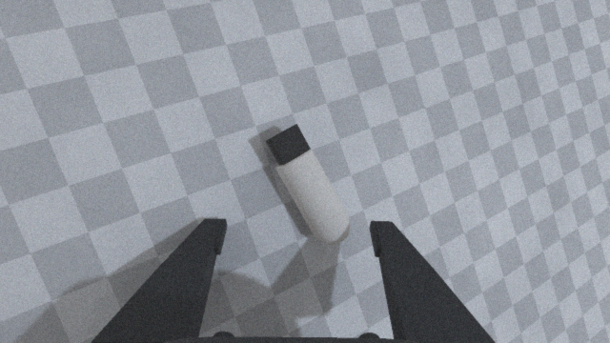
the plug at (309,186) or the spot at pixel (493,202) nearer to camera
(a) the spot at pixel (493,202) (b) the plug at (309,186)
(b) the plug at (309,186)
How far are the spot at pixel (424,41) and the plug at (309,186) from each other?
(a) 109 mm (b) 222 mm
(a) 109 mm
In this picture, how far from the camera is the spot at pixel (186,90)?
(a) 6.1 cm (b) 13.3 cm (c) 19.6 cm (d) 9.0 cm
(b) 13.3 cm
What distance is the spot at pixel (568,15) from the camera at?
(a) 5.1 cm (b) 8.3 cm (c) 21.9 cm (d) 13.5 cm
(c) 21.9 cm
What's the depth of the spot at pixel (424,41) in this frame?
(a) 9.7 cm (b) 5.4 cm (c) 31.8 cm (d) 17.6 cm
(d) 17.6 cm
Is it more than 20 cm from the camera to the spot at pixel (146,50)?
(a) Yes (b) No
(b) No
